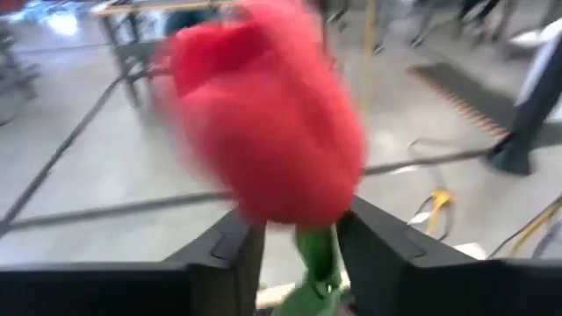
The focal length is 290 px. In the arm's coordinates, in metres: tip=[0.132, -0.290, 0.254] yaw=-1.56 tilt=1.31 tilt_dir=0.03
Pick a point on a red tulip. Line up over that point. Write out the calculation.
Red tulip: pixel (264, 132)
Spot straight below the gripper: (307, 203)
Gap right in the image ≈ -0.010 m
Gap up in the image ≈ -0.023 m, after correcting for the viewing angle (in raw pixels, the point is above the landing spot)
Image right, in the arm's axes = (cos(yaw), sin(yaw)) = (cos(-1.56), sin(-1.56)) = (0.011, -1.000)
Image up, in the arm's axes = (-sin(yaw), cos(yaw)) = (1.000, 0.011)
Move = gap right × image right + gap up × image up = -0.010 × (0.011, -1.000) + (-0.023) × (1.000, 0.011) = (-0.023, 0.010) m
New position = tip + move = (0.132, -0.290) + (-0.023, 0.010) = (0.109, -0.280) m
Length of the move = √((-0.023)² + 0.010²) = 0.025 m
Lined up before moving (within 0.02 m)? 0.025 ≥ 0.02, so no
